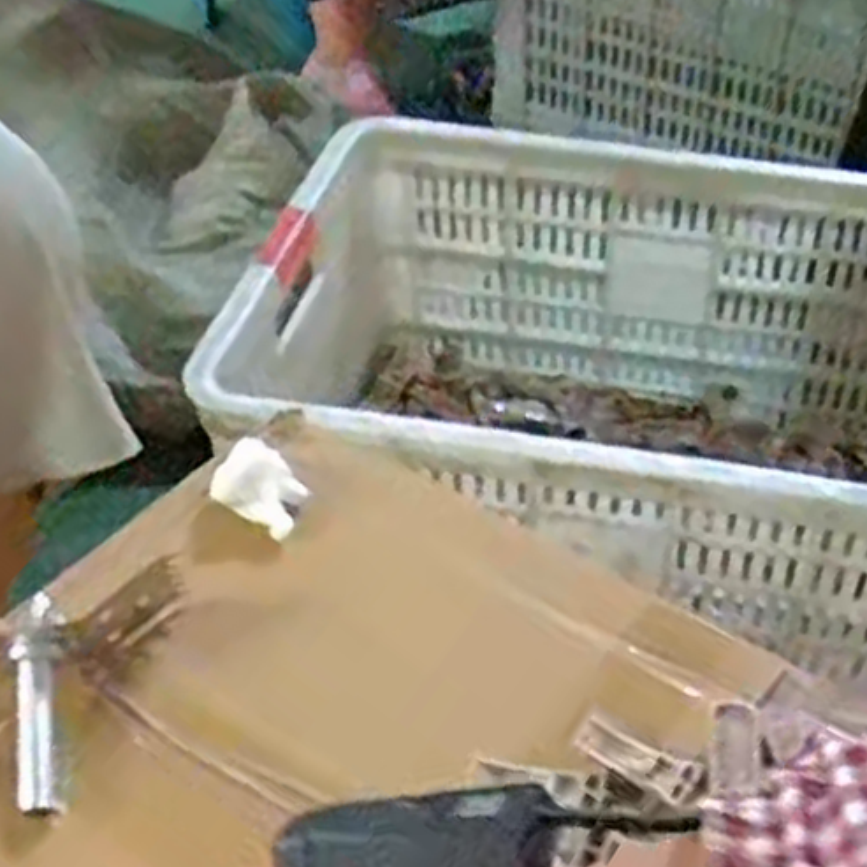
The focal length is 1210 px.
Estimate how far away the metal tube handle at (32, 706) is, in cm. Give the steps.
Edge pixels: (34, 595), (36, 819)
Real span ~ 9.3 cm
Span in pixels = sqrt((36 - 34)**2 + (819 - 595)**2) = 224 px
Depth = focal length * real span / span in pixels = 1210 * 9.3 / 224 = 50.2 cm
